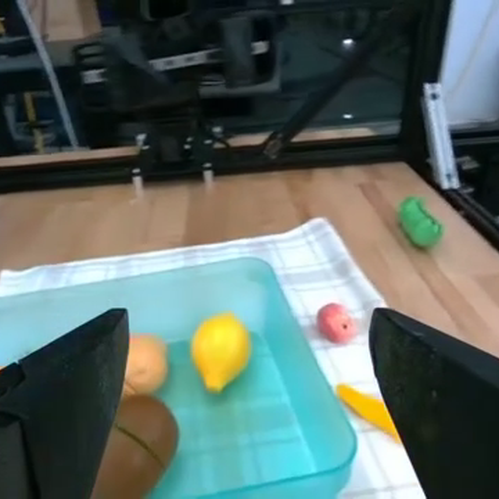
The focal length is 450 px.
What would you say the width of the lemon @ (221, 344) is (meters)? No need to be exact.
I'd say 0.04 meters.
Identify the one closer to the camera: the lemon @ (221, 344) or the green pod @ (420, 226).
That's the lemon.
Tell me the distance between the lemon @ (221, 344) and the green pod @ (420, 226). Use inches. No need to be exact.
Around 11 inches, point to point.
